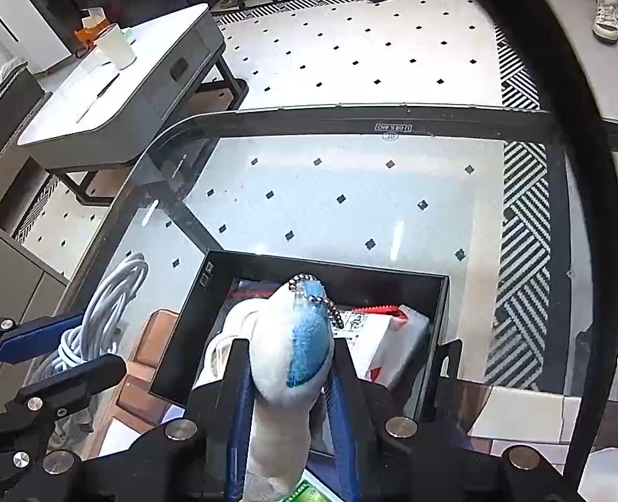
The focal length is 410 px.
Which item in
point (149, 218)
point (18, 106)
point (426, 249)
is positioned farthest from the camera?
point (18, 106)

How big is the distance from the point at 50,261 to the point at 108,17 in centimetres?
178.4

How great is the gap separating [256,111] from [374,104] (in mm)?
160

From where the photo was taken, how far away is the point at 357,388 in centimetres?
9.7

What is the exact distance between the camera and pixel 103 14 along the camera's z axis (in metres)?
2.019

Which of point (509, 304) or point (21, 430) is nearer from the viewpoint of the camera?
point (21, 430)

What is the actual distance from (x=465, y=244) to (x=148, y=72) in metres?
0.878

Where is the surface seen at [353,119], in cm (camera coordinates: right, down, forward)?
(5.2, -15.2, 45.3)

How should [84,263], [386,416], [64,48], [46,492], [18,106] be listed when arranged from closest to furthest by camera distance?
1. [46,492]
2. [386,416]
3. [84,263]
4. [18,106]
5. [64,48]

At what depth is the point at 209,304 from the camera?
30.4 cm

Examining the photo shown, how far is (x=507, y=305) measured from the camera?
69.9 cm

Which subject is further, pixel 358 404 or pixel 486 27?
pixel 486 27

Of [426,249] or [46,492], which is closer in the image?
[46,492]

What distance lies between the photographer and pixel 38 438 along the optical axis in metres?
0.125

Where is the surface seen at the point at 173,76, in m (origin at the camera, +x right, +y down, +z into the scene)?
(-0.371, -0.486, 1.010)

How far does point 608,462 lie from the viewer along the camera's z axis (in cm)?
19.3

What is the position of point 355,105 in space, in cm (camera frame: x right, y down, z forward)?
(5.6, -17.0, 45.6)

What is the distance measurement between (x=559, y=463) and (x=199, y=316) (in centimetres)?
28.0

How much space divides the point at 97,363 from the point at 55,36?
3.222 metres

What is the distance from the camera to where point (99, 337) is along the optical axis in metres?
0.171

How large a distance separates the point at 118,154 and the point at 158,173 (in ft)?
1.704

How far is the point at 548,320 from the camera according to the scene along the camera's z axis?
25.66 inches

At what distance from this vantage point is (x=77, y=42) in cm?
231.2
